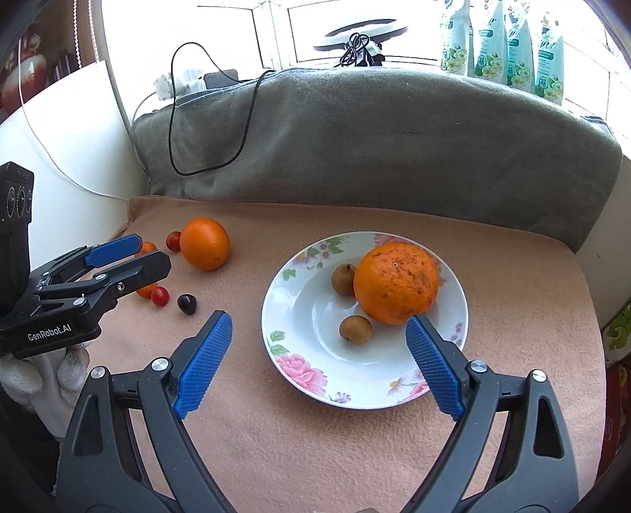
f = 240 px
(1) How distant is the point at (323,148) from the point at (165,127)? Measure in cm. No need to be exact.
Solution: 29 cm
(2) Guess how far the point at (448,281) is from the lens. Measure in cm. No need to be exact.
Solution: 20 cm
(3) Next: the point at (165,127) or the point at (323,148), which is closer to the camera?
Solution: The point at (323,148)
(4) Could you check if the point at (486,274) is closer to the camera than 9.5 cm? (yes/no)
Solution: No
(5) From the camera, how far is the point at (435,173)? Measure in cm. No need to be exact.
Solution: 24 cm
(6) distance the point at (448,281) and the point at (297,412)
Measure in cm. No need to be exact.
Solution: 17 cm
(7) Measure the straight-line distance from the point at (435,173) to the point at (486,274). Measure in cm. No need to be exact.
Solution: 13 cm
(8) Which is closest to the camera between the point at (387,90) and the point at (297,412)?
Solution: The point at (297,412)
